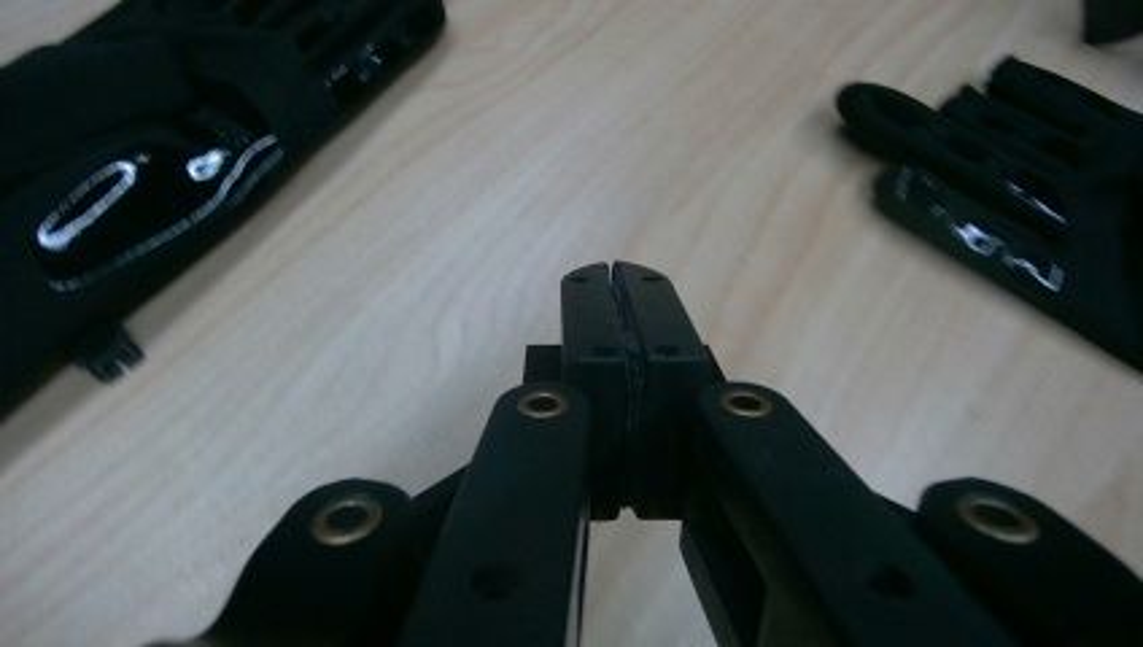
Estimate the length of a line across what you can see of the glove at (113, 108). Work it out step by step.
Real size: about 7.8 cm
Edge pixels: (46, 46), (236, 222)
Apparent size = sqrt((236 - 46)^2 + (222 - 46)^2) = 259 px
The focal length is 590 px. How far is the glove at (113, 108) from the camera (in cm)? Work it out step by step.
Distance = focal length * real size / apparent size = 590 * 7.8 / 259 = 17.8 cm
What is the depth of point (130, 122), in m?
0.17
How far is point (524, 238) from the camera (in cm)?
17.6
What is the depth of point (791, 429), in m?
0.07
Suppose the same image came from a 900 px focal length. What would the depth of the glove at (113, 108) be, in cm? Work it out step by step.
Distance = focal length * real size / apparent size = 900 * 7.8 / 259 = 27.1 cm
